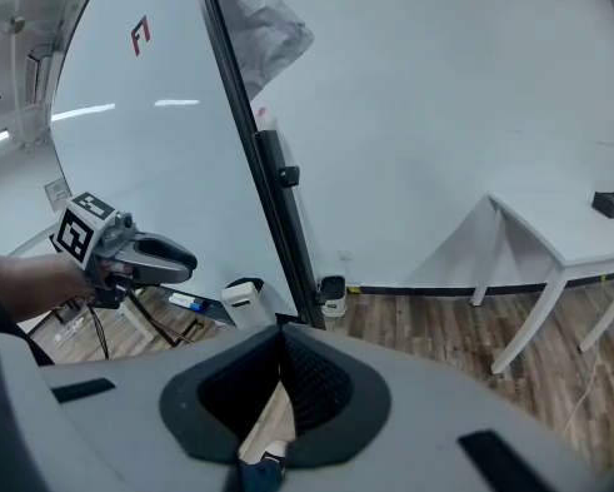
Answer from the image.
The depth of pixel (276, 288) exceeds that of the box near (243, 301) by 1.8 inches.
From where the picture was taken, pixel (203, 238) is about 12.5 inches away.
Along the optical axis, pixel (124, 322) lies beyond pixel (279, 281) by 47.4 inches.
From the viewpoint of this photo, pixel (352, 297) is 56.5 inches away.
The depth of pixel (320, 177) is 41.3 inches.
The distance from the camera to pixel (168, 190) comes out to 11.0 inches.
